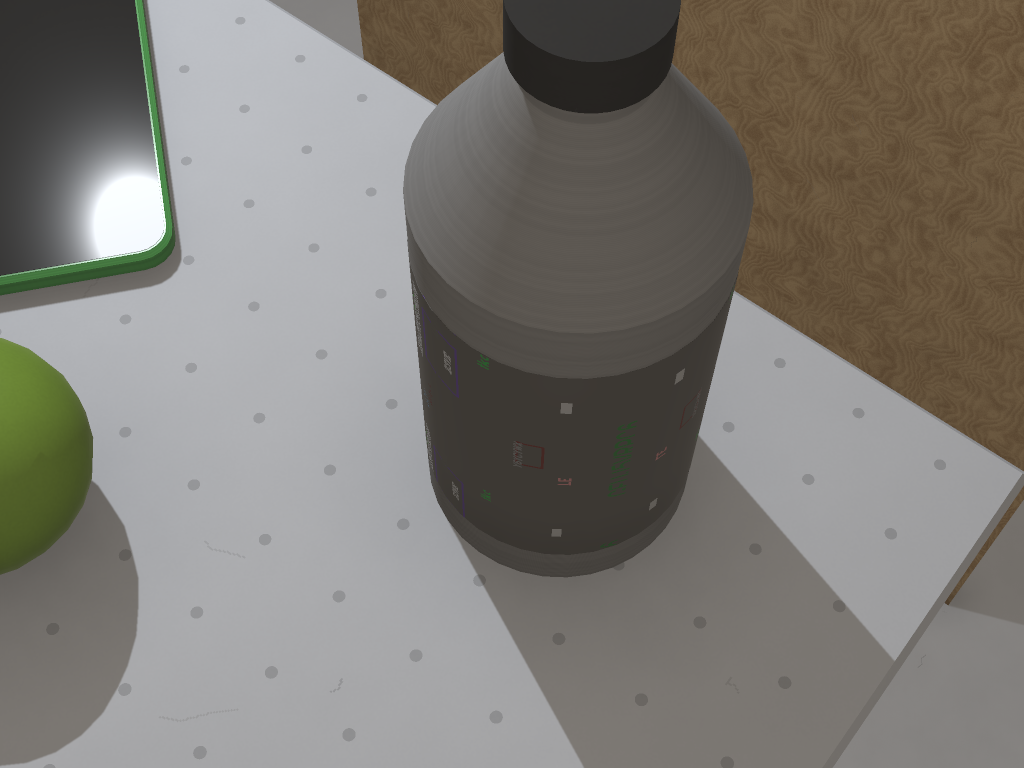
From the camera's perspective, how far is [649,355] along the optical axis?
295 mm

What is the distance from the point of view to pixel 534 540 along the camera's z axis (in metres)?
0.37

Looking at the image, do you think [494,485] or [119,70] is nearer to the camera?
[494,485]

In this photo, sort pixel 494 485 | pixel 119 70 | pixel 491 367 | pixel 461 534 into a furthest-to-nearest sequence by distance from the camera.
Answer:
1. pixel 119 70
2. pixel 461 534
3. pixel 494 485
4. pixel 491 367

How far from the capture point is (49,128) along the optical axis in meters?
0.45

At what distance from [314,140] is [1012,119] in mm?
488

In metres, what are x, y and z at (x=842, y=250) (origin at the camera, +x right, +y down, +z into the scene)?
(0.217, -0.088, 0.989)

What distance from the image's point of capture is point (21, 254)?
0.43m

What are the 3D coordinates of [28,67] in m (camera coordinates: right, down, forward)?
(-0.147, -0.097, 0.460)

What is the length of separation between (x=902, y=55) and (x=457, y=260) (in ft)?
2.00

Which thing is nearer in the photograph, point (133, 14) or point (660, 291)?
point (660, 291)

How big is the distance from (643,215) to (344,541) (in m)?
0.15

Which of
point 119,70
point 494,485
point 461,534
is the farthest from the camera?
point 119,70

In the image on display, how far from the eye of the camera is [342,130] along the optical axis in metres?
0.46

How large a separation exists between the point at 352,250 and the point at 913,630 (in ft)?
0.62

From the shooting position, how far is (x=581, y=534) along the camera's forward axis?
1.197 feet

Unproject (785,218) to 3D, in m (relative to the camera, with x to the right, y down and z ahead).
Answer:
(0.182, -0.110, 1.004)

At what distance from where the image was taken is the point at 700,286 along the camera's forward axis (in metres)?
0.29

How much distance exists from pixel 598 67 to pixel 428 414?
0.426 feet

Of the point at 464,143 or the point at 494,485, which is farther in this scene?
the point at 494,485

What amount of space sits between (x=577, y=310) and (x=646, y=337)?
16 mm

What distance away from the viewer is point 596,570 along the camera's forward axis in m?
0.39

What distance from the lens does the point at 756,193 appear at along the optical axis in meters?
1.00
